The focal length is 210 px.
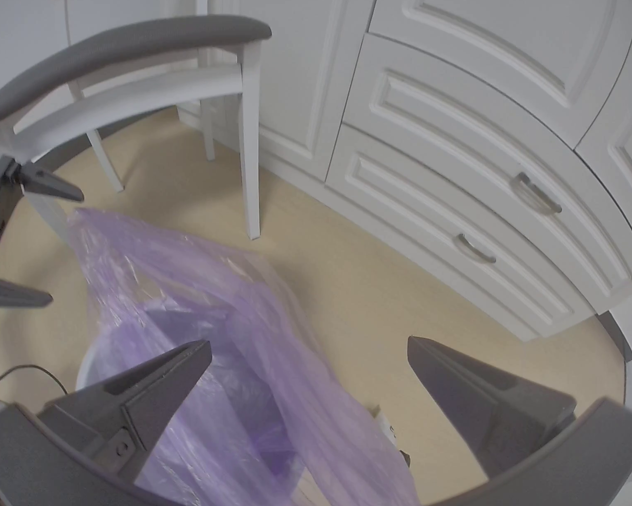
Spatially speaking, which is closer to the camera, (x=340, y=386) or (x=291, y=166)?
(x=340, y=386)

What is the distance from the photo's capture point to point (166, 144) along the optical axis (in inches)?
25.86

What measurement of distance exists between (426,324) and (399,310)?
81 millimetres

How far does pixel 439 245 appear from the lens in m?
0.479

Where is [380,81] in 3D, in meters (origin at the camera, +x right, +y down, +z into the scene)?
(0.119, -0.302, 0.305)

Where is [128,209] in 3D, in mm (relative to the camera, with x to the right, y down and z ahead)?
(-548, -119, 485)

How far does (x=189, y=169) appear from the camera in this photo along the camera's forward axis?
610 mm

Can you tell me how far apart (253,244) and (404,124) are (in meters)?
0.425

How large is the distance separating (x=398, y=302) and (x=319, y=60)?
567 mm

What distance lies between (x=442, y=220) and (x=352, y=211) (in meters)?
0.234

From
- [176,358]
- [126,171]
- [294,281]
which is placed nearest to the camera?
[176,358]

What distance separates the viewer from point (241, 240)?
514 millimetres

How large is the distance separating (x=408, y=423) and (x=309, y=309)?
1.062 ft

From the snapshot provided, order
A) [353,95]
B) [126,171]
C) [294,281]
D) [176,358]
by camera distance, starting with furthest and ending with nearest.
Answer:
[126,171], [294,281], [353,95], [176,358]

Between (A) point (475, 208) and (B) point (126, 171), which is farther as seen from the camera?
(B) point (126, 171)

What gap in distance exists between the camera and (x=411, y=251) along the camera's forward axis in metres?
0.555

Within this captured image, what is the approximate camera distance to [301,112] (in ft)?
1.446

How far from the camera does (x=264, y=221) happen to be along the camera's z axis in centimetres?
55.9

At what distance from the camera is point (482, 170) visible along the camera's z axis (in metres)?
0.311

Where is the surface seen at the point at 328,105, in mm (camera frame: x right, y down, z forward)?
(30, -313, 395)

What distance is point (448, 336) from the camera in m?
0.478

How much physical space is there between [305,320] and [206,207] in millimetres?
404

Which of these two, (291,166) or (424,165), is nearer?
(424,165)
